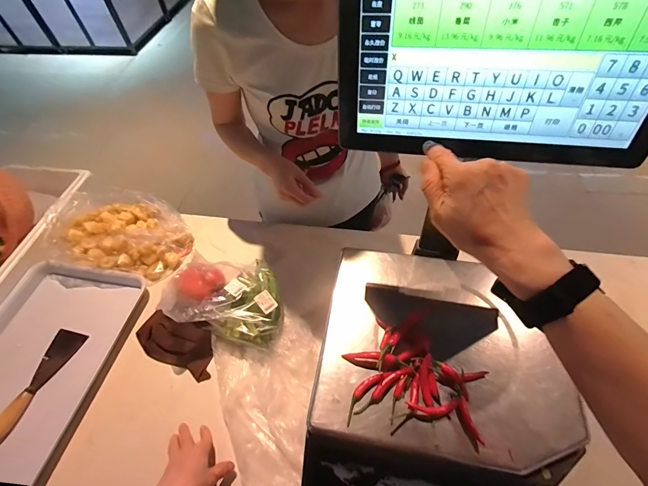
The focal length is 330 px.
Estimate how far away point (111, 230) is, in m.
0.776
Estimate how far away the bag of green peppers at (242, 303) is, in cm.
66.5
